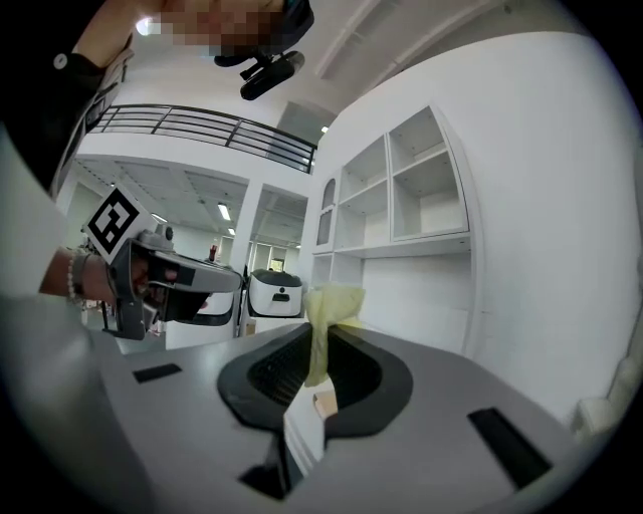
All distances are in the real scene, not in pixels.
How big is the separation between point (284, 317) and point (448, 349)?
1305 millimetres

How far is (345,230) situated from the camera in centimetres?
97.1

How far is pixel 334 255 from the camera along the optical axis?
920mm

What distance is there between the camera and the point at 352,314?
0.105 metres

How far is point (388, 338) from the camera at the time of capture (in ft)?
0.262

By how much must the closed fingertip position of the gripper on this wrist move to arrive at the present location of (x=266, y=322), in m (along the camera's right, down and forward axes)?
(-0.342, 0.401, 0.799)

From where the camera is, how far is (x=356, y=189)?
1.050 metres

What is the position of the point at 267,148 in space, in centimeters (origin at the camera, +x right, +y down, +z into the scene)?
(-97.5, -194.5, 239.8)

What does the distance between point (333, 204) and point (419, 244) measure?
2.211ft

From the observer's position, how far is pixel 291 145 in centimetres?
253.7

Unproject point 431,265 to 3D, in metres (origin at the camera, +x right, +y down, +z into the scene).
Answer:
(0.524, 0.059, 0.622)

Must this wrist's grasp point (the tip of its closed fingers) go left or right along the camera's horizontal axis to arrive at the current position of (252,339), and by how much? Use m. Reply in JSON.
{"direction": "left", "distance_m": 0.031}

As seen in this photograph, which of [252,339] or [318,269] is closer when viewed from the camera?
[252,339]

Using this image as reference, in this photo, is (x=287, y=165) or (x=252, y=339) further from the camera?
(x=287, y=165)

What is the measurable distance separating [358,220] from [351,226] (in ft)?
0.277

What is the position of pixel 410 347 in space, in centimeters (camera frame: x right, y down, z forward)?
(4.8, 5.1, 6.7)

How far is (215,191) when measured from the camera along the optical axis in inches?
113.26

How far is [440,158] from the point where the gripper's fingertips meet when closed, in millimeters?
677

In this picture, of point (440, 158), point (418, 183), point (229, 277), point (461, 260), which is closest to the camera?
point (229, 277)

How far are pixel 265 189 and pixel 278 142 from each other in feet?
3.377

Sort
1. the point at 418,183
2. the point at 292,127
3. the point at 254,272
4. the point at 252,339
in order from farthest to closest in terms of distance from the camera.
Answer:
the point at 292,127 → the point at 254,272 → the point at 418,183 → the point at 252,339

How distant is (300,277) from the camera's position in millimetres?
2047

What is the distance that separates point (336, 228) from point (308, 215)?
1.416 m

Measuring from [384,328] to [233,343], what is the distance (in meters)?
0.902

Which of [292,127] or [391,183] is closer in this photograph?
[391,183]

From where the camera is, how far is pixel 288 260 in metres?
4.687

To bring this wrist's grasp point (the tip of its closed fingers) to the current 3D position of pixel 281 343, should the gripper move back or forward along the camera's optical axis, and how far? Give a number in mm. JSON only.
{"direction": "back", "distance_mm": 33}
